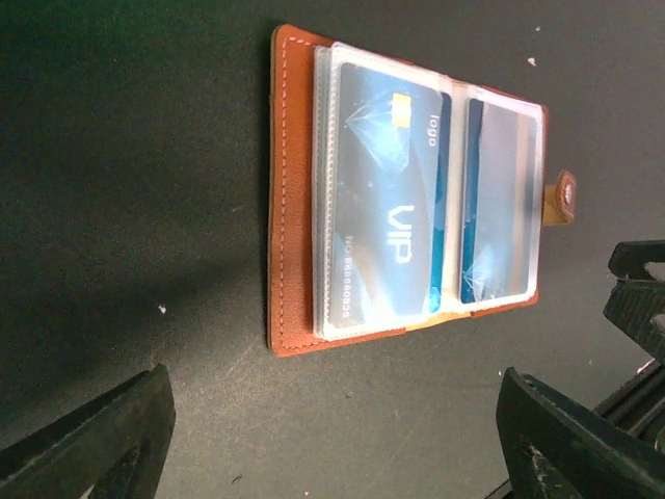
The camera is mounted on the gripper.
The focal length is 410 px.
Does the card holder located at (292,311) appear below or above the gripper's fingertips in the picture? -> above
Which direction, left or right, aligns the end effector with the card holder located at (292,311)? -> left
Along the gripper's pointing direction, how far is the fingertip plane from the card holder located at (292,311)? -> 40mm
